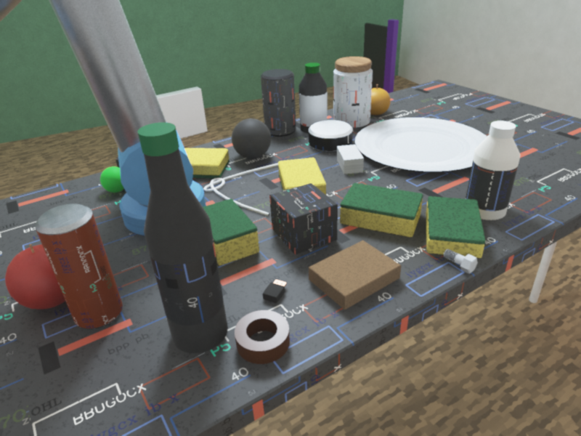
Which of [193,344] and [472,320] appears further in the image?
[472,320]

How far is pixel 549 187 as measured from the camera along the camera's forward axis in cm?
71.6

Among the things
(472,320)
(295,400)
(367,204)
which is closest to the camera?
(367,204)

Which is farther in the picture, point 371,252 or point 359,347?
point 371,252

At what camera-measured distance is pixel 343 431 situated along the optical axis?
1.294m

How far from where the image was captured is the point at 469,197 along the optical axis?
0.654 metres

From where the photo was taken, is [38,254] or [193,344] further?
[38,254]

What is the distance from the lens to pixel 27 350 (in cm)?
48.0

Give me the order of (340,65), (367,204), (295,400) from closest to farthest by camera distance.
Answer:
(367,204)
(340,65)
(295,400)

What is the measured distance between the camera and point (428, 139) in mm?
882

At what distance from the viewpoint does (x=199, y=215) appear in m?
0.403

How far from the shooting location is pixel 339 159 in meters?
0.809

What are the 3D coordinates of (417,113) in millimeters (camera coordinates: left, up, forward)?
(-283, 232, 1015)

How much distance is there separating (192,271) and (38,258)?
209mm

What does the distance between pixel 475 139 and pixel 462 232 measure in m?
0.351

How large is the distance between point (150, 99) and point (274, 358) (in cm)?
35.9

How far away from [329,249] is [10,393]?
38.3 centimetres

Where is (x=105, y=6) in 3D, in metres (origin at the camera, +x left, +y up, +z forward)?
(0.207, 0.237, 0.511)

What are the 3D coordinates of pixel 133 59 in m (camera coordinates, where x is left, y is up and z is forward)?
(0.191, 0.192, 0.552)

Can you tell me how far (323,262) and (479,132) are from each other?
50.9 cm

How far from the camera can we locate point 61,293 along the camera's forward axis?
511 millimetres

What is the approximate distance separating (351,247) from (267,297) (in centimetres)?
12.6

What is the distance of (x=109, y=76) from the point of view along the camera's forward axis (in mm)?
543
